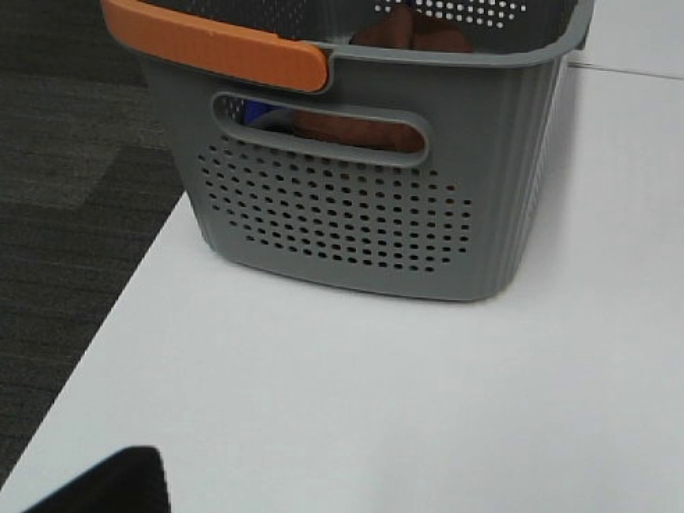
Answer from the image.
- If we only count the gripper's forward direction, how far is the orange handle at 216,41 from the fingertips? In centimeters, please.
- 25.1cm
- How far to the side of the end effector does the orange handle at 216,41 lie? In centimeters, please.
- Left: 10.1cm
